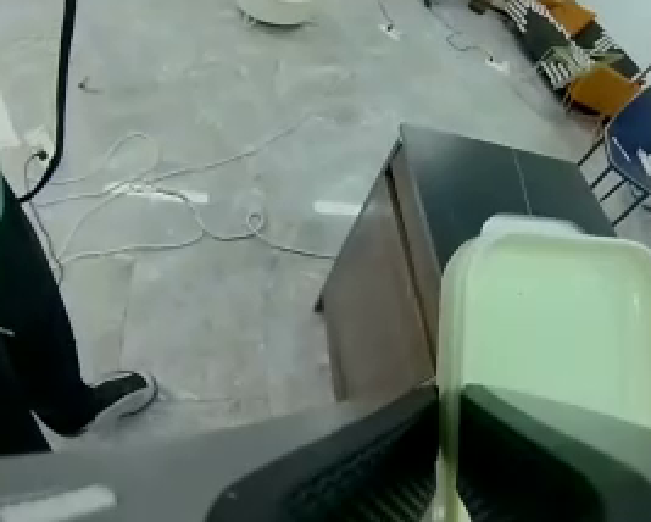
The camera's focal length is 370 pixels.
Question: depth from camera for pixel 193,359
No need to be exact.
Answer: 3ft

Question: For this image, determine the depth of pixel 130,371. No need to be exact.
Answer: 3ft

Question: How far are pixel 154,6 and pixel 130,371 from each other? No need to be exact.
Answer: 6ft

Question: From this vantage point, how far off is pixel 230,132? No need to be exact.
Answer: 5ft

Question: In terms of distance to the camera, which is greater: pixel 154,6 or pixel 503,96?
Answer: pixel 503,96

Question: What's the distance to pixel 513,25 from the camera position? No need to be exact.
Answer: 10ft

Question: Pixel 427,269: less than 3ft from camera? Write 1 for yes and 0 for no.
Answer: 1

